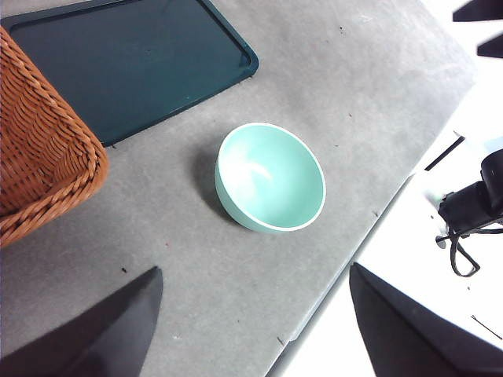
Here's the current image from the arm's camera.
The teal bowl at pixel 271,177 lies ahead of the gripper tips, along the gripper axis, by 29 centimeters.
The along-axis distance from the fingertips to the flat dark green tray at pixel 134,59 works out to 32 centimeters.
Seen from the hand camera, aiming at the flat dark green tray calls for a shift up.
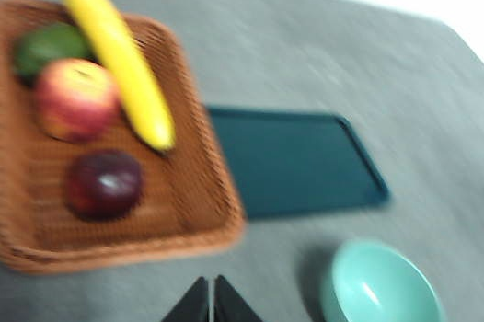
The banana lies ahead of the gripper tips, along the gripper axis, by 32 centimeters.
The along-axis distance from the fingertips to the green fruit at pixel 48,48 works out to 30 centimeters.
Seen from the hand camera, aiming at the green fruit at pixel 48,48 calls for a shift up.
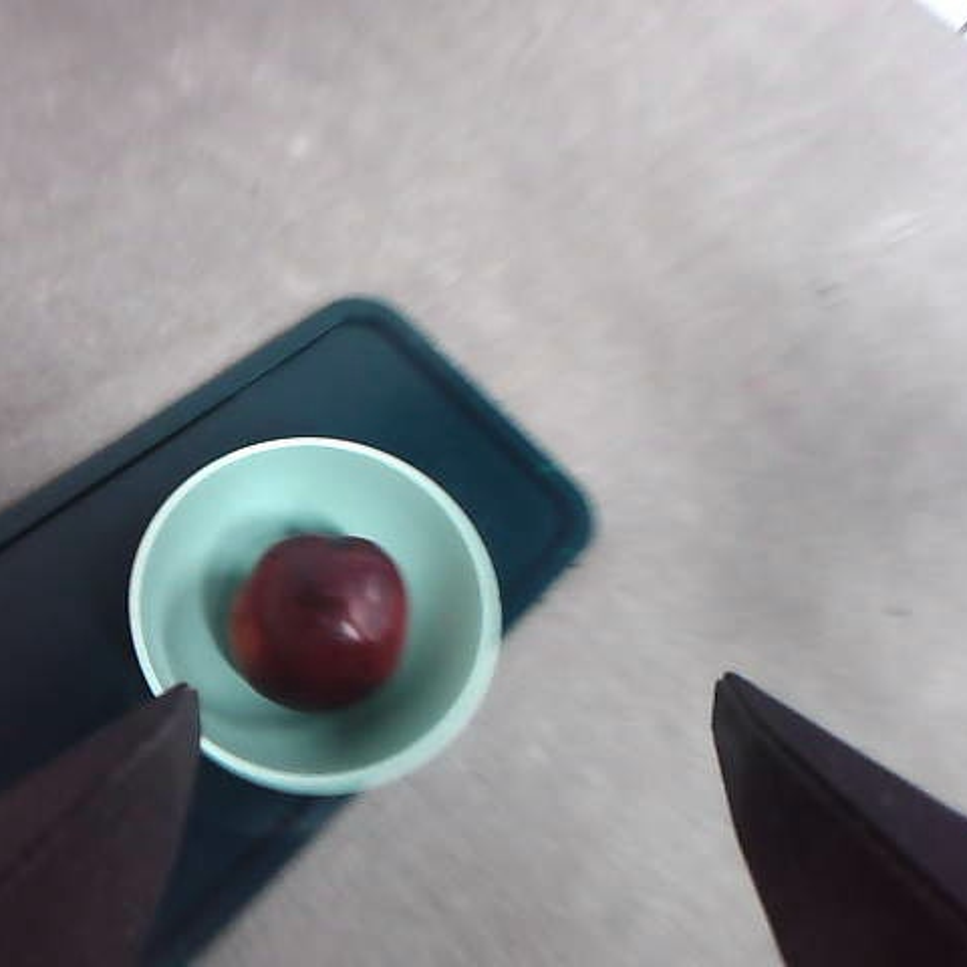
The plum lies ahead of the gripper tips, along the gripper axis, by 16 centimeters.
